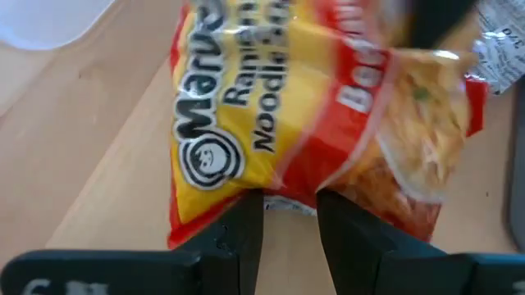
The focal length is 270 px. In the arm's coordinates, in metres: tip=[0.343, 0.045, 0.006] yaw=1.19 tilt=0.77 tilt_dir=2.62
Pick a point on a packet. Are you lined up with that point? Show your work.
Packet: pixel (312, 111)
Where the gripper would land if lowered straight down: (289, 196)
Gap right in the image ≈ 0.000 m
Gap up in the image ≈ 0.017 m
Image right, in the arm's axes = (cos(yaw), sin(yaw)) = (cos(1.19), sin(1.19)) = (0.372, 0.928)
Image up, in the arm's axes = (-sin(yaw), cos(yaw)) = (-0.928, 0.372)
Move = gap right × image right + gap up × image up = 0.000 × (0.372, 0.928) + 0.017 × (-0.928, 0.372) = (-0.016, 0.006) m
Goal = tip + move = (0.343, 0.045) + (-0.016, 0.006) = (0.327, 0.051) m
Length of the move = √((-0.016)² + 0.006²) = 0.017 m
Lined up (within 0.02 m)? 0.017 < 0.02, so yes
